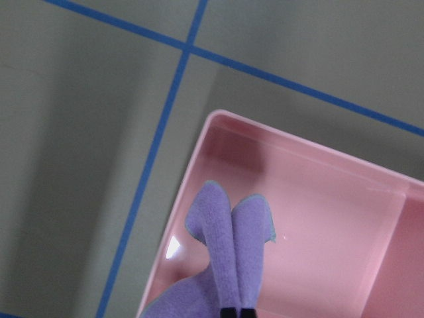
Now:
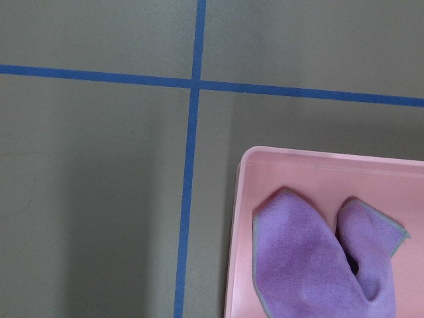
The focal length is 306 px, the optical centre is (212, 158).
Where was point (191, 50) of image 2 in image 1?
[192, 16]
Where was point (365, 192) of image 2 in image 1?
[304, 177]
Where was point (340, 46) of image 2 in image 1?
[318, 49]
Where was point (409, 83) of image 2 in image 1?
[365, 97]
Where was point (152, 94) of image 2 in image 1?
[148, 46]
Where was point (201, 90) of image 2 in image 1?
[191, 54]
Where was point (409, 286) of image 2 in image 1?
[317, 260]
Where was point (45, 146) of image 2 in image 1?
[41, 65]
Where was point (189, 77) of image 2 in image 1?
[184, 40]
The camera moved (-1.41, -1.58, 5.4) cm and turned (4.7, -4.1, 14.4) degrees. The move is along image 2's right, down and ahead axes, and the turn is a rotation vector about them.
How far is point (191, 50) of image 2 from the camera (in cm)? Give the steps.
In image 1: (192, 16)
Lens distortion: small
With the camera's turn undone = (192, 16) rotated by (-4.7, 4.1, -14.4) degrees = (184, 52)
Shift in x = 184 - 191 = -7 px, too small to triangulate
Depth by eye ≈ 34.6 cm
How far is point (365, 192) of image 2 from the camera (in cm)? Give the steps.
In image 1: (304, 177)
Lens distortion: small
With the camera's turn undone = (304, 177) rotated by (-4.7, 4.1, -14.4) degrees = (334, 176)
Shift in x = 334 - 365 = -31 px
Pixels from centre = 334 - 212 = 122 px
Depth = (focal length × move right - pixels from centre × move ahead) / shift = (306 × (-1.41) - 122 × 5.4) / (-31) = (-431.46 - 658.8) / (-31) = -1090.26 / (-31) = 35.2 cm
